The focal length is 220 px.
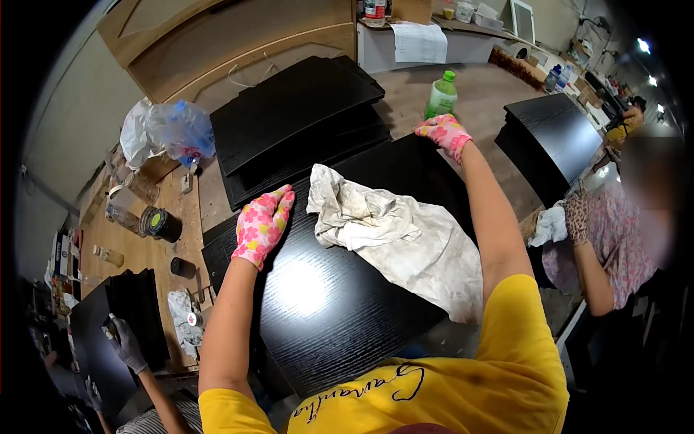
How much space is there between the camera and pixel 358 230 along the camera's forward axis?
335 mm

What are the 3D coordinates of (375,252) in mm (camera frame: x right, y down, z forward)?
(31, 40, 334)

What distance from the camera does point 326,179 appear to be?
0.325m

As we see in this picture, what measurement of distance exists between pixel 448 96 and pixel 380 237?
0.474 metres

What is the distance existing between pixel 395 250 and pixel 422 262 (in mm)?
46

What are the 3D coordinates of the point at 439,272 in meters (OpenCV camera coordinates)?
(0.132, 0.071, 0.324)

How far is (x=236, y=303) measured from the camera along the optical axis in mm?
265

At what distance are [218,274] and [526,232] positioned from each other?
780 millimetres

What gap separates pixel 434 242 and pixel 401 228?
5.5 cm

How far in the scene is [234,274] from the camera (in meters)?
0.278

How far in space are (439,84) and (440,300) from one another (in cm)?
60.2

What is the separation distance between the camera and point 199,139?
553 mm

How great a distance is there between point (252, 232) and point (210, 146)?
0.547 metres

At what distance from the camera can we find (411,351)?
0.536 m

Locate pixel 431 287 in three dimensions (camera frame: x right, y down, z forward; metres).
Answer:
(0.116, 0.092, 0.314)

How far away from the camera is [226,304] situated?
0.261 meters

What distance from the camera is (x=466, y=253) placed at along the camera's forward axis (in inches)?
12.76

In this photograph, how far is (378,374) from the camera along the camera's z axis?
0.268 m
